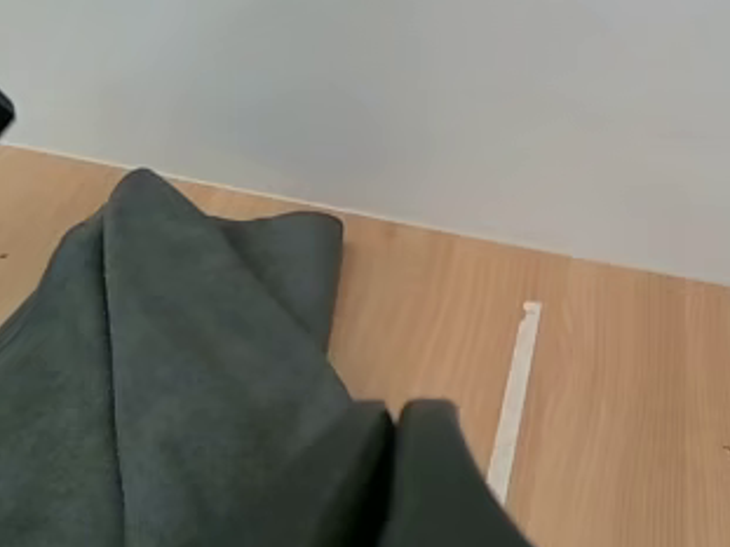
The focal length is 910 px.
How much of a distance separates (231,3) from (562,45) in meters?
0.215

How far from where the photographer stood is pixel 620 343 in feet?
1.884

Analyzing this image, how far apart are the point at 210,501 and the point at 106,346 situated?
130 mm

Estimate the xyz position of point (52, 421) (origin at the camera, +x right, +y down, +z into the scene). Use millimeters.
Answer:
(-161, 76, 516)

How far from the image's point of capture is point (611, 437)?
0.516 meters

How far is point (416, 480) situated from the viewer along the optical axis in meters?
0.094

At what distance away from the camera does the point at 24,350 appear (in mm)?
554

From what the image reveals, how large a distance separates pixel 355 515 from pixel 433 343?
0.485 metres

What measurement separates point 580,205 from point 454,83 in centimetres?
12.4

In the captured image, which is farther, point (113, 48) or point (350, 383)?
point (113, 48)

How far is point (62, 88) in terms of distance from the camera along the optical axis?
676mm

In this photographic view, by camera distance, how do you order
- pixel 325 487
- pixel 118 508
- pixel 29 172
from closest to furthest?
pixel 325 487 → pixel 118 508 → pixel 29 172

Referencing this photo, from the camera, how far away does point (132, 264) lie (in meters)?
0.601

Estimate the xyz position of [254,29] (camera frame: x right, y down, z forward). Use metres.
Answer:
(-0.071, -0.160, 0.600)

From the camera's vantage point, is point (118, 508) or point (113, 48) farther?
point (113, 48)

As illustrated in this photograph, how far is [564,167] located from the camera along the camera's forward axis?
1.970 ft

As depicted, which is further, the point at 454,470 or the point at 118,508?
the point at 118,508

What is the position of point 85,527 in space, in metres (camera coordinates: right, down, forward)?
(-0.130, 0.119, 0.468)

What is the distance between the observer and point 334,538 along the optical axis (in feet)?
0.272

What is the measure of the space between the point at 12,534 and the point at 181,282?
0.178 metres

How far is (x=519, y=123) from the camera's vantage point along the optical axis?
58.7 centimetres

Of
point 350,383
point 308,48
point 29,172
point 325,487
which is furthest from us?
point 29,172

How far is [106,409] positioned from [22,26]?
29.0 cm
